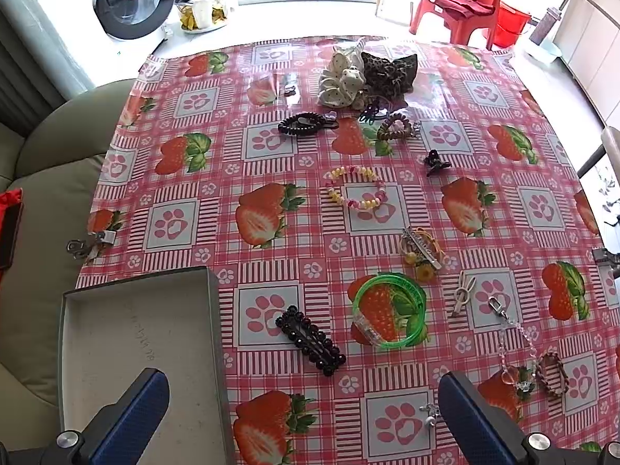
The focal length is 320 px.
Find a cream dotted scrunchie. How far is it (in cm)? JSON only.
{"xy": [342, 80], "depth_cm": 39.5}
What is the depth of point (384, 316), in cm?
32.4
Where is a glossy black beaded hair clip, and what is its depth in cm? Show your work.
Location: (310, 340)
Endpoints: (284, 312), (338, 368)
Size in pixels = √((338 − 284)² + (368 − 312)²) = 78 px
Actual size ≈ 7.9 cm
Distance from the camera = focal length × actual size ÷ size in pixels = 320 × 7.9 ÷ 78 = 32.4 cm
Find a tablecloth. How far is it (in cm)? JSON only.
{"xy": [496, 168], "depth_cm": 37.5}
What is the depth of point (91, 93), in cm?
58.4
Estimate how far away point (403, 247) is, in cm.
34.7
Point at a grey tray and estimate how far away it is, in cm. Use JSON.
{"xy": [215, 340], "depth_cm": 30.1}
